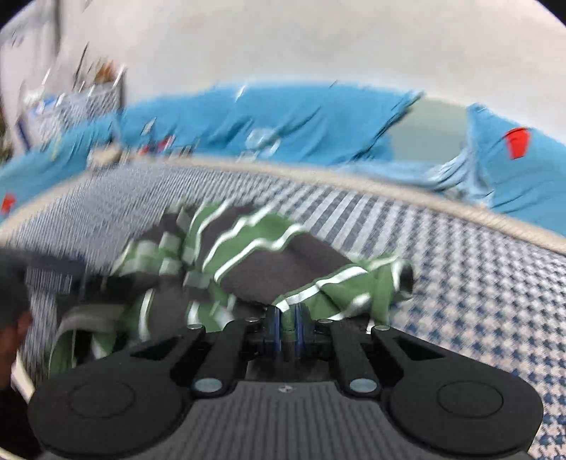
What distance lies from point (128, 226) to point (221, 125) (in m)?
0.293

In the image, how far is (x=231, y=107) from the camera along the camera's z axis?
0.496 metres

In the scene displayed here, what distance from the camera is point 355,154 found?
412 mm

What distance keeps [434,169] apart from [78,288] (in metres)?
0.453

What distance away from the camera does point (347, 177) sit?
416 mm

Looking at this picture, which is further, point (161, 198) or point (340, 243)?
point (161, 198)

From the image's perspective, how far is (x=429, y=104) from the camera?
337mm

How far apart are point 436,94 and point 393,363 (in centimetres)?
49.2

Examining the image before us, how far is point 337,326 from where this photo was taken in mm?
92

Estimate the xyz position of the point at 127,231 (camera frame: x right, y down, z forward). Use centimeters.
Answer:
(-25.9, -2.4, 37.8)

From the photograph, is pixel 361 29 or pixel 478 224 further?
pixel 361 29

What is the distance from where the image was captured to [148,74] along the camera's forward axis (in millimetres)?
649

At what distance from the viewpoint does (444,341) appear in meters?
0.197

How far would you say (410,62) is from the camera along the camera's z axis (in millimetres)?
354

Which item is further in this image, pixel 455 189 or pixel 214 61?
pixel 214 61

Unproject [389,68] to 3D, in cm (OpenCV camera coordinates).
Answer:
(19.6, -33.2, 38.2)

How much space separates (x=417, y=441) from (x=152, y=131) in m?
0.809
